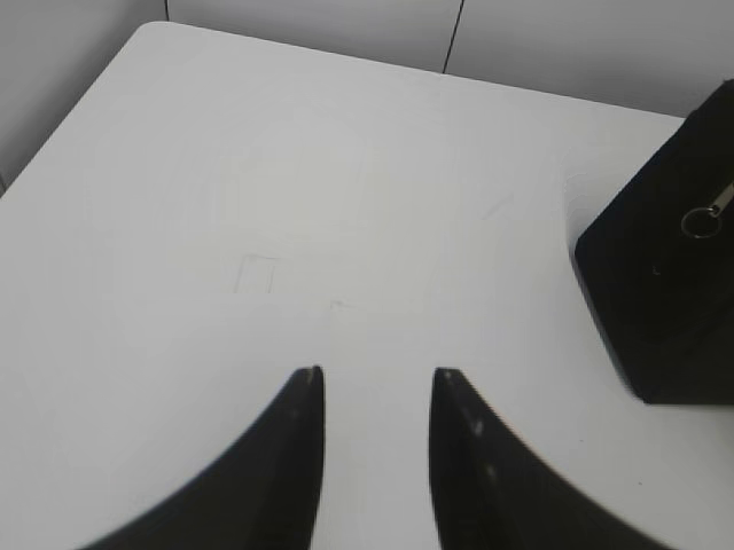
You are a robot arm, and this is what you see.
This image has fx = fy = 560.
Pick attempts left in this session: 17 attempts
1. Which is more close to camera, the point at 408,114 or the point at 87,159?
point at 87,159
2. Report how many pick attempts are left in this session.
There are 17 attempts left in this session.
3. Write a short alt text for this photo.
A dark object with a metal ring sits at the right of a mostly bare white surface, with two gripper fingers in front.
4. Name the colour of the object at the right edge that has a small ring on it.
Black
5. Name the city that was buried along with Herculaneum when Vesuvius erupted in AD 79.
Pompeii was buried along with Herculaneum in that eruption.
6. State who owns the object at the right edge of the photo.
Can't tell from the photo
